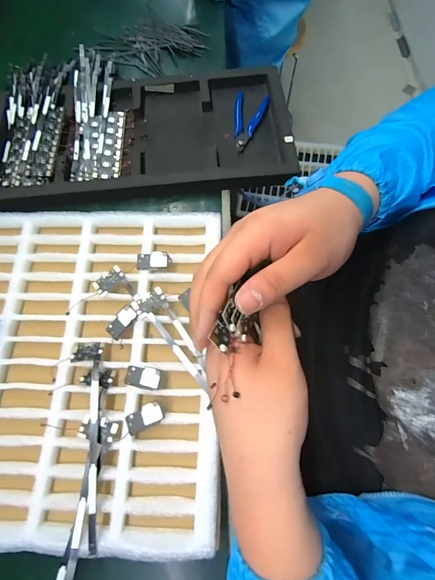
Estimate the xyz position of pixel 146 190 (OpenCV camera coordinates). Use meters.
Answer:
(-0.107, -0.151, 0.441)

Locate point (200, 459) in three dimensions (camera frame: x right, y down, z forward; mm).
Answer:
(-17, 159, 323)

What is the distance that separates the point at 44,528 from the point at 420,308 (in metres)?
0.386

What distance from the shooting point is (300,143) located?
1107mm

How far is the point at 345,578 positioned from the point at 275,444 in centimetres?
9.8

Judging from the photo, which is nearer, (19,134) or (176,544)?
(176,544)

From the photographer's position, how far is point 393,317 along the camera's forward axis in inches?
10.20

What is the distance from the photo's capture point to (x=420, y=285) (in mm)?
243

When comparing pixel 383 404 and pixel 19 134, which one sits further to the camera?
pixel 19 134

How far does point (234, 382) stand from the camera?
211 mm

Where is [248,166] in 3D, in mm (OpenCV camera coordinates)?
(46, -186, 436)

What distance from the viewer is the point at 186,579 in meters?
0.357

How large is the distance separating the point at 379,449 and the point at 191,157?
40.0 cm

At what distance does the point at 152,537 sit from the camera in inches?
12.43

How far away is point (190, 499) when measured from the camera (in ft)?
1.081

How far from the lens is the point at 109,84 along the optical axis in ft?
1.532

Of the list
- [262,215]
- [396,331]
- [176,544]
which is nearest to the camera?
[262,215]

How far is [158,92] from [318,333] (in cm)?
46.6

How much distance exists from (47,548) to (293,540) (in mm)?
237

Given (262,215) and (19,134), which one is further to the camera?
(19,134)

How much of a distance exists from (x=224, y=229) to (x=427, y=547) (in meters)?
0.358

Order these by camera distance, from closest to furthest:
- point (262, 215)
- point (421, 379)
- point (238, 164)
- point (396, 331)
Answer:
1. point (262, 215)
2. point (421, 379)
3. point (396, 331)
4. point (238, 164)

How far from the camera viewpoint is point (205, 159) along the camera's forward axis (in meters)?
0.437
